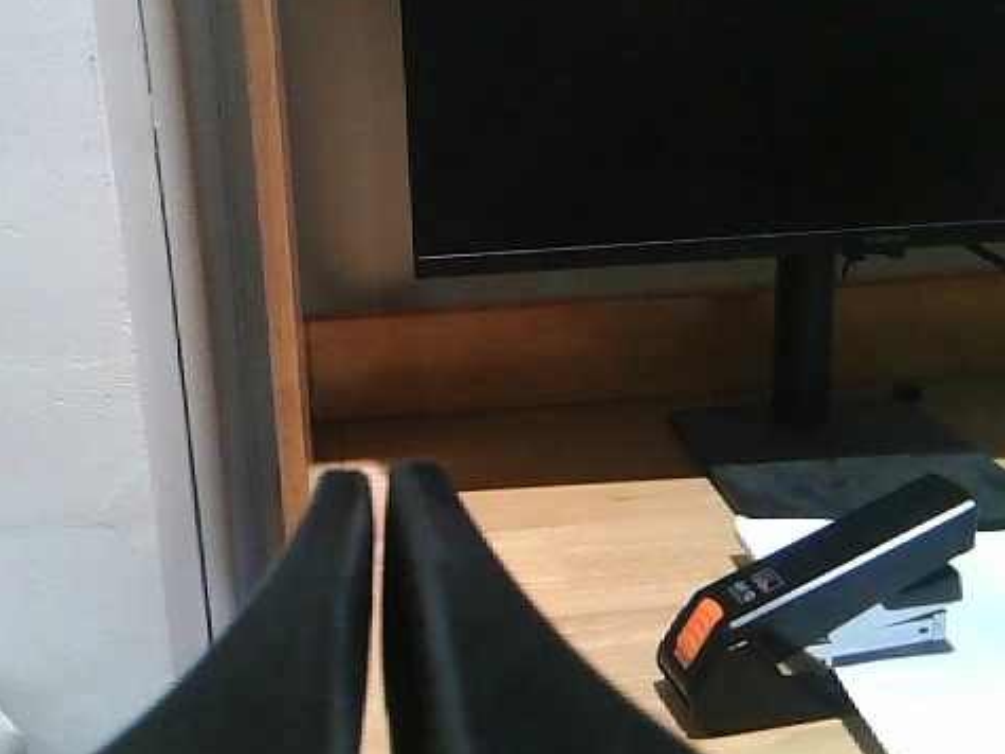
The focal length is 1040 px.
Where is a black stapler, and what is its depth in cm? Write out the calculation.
Location: (733, 651)
Edge pixels: (682, 695), (968, 549)
Span in the image = √((968 - 682)² + (695 - 549)²) = 321 px
Real span ≈ 13.8 cm
Depth = focal length · real span / span in the image = 1040 · 13.8 / 321 = 44.7 cm
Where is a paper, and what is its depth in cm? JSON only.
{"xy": [978, 723], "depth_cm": 43.1}
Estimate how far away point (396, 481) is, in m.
0.112
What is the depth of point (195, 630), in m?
0.608
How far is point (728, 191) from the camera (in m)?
0.591
